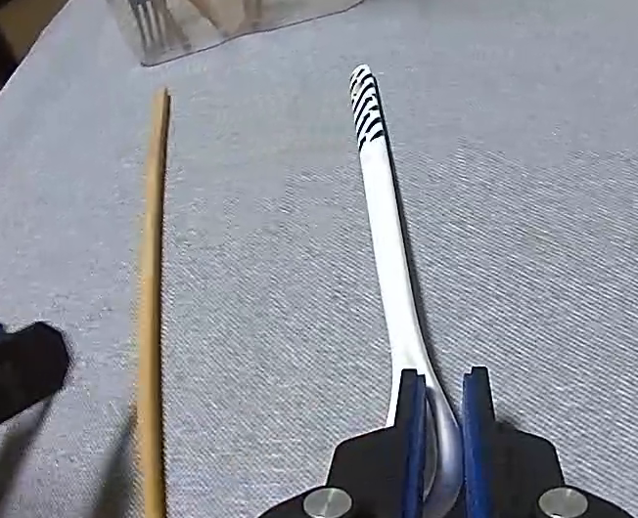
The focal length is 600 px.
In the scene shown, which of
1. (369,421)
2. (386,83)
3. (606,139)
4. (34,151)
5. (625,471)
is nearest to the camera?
(625,471)

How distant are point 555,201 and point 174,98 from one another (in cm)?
19.7

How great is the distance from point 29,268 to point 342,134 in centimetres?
14.4

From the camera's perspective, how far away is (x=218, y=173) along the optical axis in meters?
0.23

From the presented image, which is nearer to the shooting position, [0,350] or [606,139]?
[0,350]

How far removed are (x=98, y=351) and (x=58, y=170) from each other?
13.3 cm

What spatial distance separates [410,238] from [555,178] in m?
0.05

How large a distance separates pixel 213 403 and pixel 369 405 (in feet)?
0.15

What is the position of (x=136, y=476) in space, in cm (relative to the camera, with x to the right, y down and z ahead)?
(-5.3, 5.9, 15.5)

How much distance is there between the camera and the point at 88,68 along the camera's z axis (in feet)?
1.19

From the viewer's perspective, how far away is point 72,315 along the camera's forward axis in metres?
0.21

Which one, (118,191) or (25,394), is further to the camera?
(118,191)

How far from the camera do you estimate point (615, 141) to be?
6.75 inches

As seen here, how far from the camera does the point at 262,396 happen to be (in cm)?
15.8

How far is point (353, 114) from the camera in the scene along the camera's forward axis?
0.23 metres

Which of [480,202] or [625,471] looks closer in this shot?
[625,471]

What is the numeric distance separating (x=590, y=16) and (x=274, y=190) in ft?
0.49

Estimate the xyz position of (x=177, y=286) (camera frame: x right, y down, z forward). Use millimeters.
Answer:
(-47, 9, 197)

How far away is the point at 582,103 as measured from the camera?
18.7 cm

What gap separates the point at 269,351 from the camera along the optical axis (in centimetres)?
16.6

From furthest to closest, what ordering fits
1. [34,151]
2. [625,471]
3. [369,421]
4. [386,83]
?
[34,151]
[386,83]
[369,421]
[625,471]

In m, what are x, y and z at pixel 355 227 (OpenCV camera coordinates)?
(0.011, -0.010, 0.185)

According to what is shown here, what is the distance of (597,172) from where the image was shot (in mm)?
166
